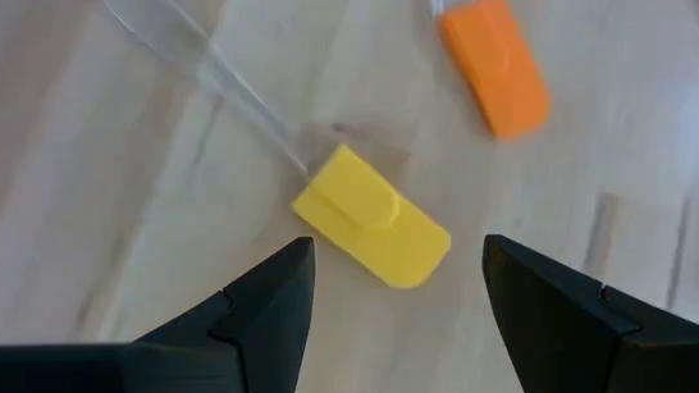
Q1. Looking at this photo, what's the depth of pixel 389,76? A rough figure will do.
A1. I'd estimate 17 cm.

Q2. Estimate how far from the lens pixel 369,259 is. A rough figure will do.
A2. The camera is 16 cm from pixel 369,259.

Q3. Please tell me the depth of the yellow spatula at 373,234 as seen from the camera. A rough figure will do.
A3. Roughly 16 cm.

Q4. Quick one: depth of pixel 0,325? A rough figure will do.
A4. 15 cm.

Q5. Of pixel 56,60 and pixel 590,87, which sits deeper in the scene?
A5. Farther: pixel 590,87

Q6. Calculate the distance from the yellow spatula at 373,234 to pixel 590,87. A rough figure will do.
A6. That's roughly 12 cm.

